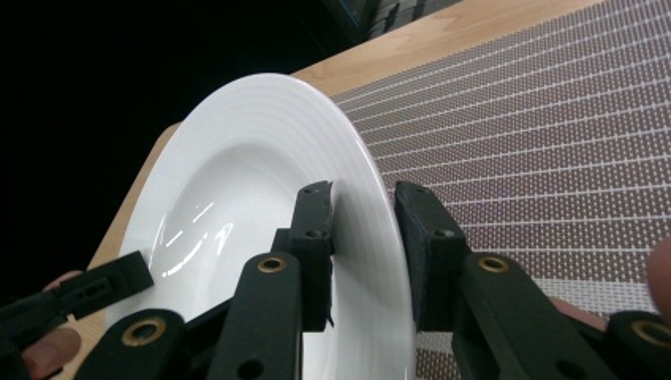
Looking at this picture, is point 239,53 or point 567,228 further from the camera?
point 239,53

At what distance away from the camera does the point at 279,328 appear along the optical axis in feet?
0.17

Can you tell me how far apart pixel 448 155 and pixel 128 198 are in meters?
0.44

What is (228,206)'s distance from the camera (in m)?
0.19

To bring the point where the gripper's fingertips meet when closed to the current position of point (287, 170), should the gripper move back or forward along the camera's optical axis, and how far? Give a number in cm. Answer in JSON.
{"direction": "forward", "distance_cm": 3.4}

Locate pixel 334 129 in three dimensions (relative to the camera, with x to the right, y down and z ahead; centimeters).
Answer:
(0.0, -1.8, 10.5)

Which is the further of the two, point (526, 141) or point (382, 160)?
point (382, 160)

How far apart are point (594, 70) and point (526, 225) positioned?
0.287ft

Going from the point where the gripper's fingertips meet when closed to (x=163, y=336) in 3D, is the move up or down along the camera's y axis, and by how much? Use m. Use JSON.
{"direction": "down", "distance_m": 0.017}

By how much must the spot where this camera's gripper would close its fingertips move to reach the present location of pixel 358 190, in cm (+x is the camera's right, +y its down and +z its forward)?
(-0.2, -0.6, -1.9)

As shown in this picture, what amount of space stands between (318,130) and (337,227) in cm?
3.5

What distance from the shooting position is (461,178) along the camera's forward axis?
0.603 ft

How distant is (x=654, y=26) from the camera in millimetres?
162

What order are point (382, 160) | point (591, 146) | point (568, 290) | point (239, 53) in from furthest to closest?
point (239, 53) → point (382, 160) → point (591, 146) → point (568, 290)

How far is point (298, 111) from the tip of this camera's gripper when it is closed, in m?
0.04

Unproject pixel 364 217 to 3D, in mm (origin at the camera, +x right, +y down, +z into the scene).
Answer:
(8, 7, 90)

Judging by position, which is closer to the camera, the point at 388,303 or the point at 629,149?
the point at 388,303

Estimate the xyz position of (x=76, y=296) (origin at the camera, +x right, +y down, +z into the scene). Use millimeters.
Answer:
(-135, 56, 179)

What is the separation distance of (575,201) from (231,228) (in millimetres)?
167

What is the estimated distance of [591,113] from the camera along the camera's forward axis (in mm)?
159

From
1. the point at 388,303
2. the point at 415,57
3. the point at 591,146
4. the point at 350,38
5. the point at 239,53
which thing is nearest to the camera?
the point at 388,303

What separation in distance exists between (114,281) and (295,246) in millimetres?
166

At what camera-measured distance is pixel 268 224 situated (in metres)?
0.17

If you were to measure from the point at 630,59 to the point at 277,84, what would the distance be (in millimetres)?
164

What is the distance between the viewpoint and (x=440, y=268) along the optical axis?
73mm

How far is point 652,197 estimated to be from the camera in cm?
13.1

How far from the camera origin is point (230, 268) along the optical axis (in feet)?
0.61
